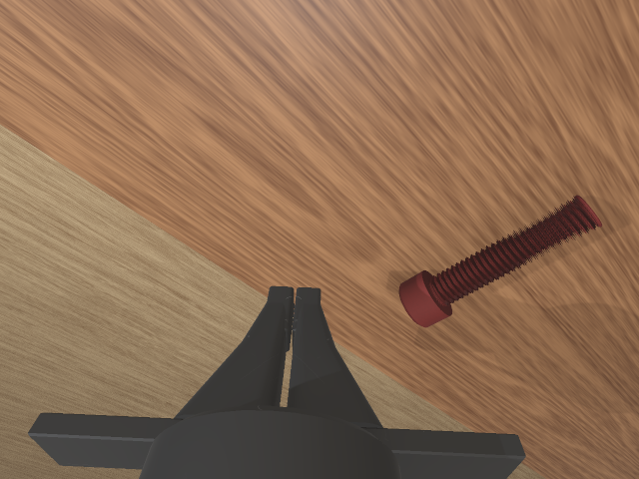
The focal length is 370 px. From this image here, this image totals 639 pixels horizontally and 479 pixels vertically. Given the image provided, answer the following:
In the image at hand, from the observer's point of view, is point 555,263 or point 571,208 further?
point 555,263

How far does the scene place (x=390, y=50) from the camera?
124 mm

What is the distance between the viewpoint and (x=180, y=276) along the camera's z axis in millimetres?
1099

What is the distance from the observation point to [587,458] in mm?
315

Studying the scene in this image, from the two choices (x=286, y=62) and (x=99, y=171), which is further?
(x=99, y=171)

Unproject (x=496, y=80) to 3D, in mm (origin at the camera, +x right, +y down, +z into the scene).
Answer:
(63, -56, 129)

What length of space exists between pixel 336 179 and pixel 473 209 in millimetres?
63

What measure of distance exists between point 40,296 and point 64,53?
1.350m

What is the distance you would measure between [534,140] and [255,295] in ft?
3.477

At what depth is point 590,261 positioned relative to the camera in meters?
0.179

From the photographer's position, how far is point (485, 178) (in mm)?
153

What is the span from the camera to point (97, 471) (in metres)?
2.105

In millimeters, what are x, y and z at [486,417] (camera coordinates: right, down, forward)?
(127, 135, 277)

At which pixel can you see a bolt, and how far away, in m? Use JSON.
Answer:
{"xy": [492, 262], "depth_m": 0.159}

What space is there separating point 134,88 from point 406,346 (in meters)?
0.196

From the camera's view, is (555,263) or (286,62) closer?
(286,62)

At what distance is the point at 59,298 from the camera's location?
118.1cm

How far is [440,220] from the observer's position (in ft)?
0.546
